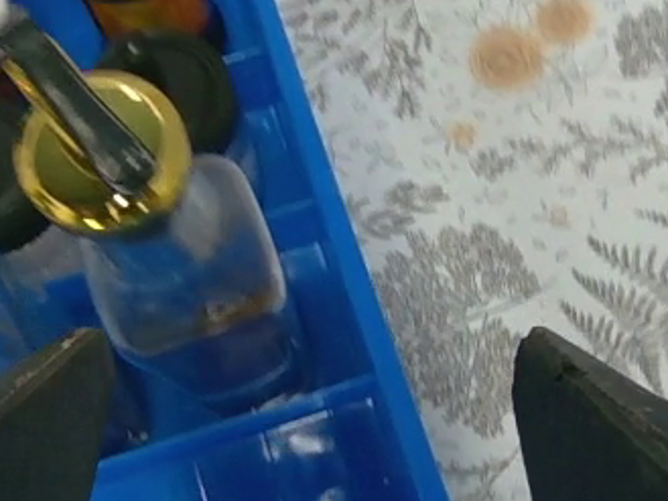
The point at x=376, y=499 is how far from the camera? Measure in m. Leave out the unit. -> 0.407
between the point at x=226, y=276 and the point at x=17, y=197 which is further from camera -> point at x=17, y=197
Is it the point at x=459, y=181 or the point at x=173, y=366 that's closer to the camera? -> point at x=173, y=366
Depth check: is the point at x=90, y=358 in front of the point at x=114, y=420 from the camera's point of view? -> yes
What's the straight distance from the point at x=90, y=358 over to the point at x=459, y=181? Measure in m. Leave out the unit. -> 0.342
